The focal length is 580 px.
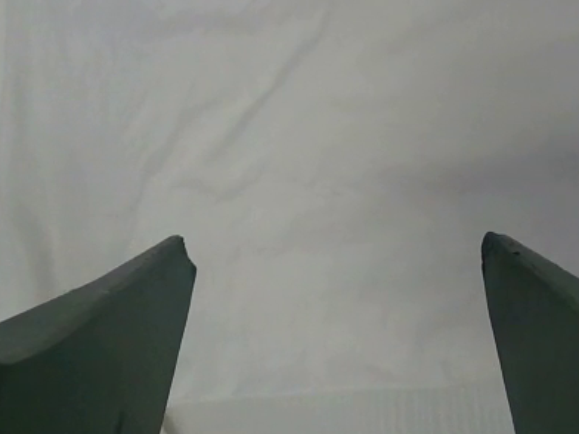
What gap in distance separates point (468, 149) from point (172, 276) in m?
0.162

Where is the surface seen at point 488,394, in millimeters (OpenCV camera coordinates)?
(89, 80, 255)

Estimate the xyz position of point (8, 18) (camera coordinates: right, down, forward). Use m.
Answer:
(-0.213, -0.151, 0.446)

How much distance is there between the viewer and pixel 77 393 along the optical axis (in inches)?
3.56

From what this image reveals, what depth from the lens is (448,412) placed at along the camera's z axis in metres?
0.268

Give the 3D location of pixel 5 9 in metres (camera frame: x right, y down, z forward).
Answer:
(-0.216, -0.158, 0.447)

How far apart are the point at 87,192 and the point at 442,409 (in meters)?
0.272

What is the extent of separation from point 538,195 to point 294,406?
173 mm

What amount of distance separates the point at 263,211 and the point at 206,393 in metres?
0.120

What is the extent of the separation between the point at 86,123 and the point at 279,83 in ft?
0.541

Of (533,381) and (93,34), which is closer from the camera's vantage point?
(533,381)

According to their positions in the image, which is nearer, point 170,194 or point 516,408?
point 516,408

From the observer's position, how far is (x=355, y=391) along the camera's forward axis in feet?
0.970

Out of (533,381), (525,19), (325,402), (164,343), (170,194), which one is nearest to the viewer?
(533,381)

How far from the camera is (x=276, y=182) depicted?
31.2 cm

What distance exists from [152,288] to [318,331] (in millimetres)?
194

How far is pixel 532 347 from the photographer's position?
11.1 cm

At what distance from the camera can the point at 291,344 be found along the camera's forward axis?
316 millimetres

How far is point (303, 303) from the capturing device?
30.9 cm

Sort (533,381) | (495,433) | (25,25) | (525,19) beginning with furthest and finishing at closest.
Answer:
1. (25,25)
2. (495,433)
3. (525,19)
4. (533,381)

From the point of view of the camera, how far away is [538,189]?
23.3 centimetres

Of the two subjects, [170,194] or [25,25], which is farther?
[25,25]

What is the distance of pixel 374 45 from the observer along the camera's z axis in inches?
10.66
